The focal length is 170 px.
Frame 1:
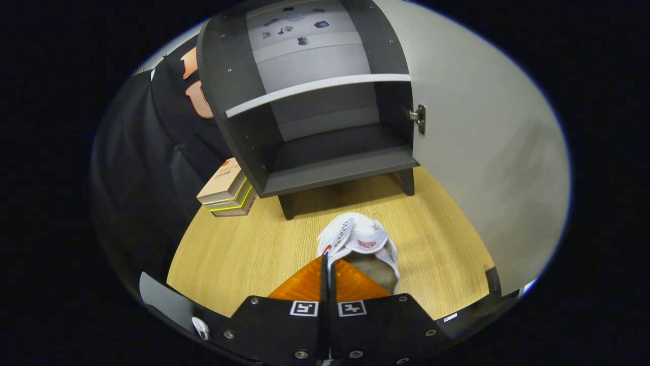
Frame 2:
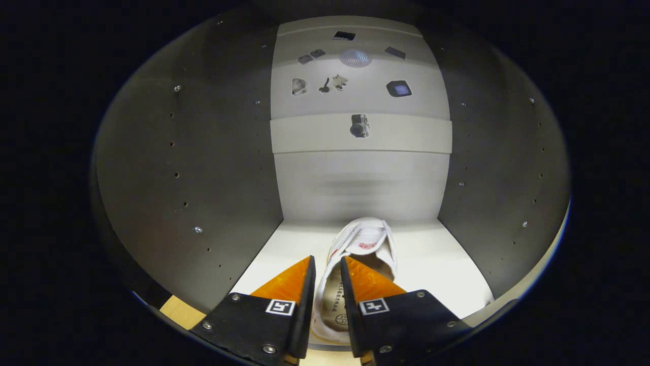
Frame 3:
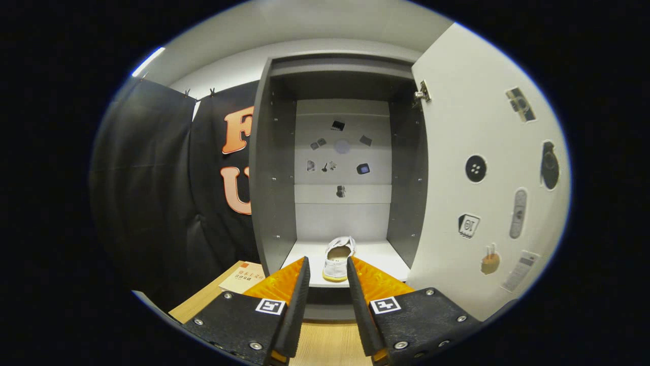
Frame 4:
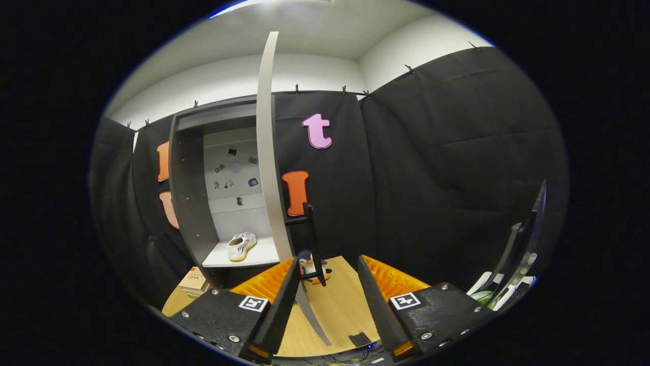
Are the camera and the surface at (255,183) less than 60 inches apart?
Yes
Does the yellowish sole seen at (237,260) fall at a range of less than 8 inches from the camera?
No
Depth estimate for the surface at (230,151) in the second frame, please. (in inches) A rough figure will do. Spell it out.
Seven inches
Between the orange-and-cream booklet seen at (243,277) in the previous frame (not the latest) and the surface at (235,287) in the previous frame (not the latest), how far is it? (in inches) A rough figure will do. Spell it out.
Three inches
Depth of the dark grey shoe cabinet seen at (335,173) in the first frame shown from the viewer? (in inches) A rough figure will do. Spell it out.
Twelve inches
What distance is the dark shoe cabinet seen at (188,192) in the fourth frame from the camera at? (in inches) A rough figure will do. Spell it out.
Eighteen inches
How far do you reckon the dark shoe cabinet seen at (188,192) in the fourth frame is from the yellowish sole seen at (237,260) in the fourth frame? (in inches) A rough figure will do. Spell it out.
Thirteen inches
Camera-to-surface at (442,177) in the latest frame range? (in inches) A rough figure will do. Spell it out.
Twenty-nine inches
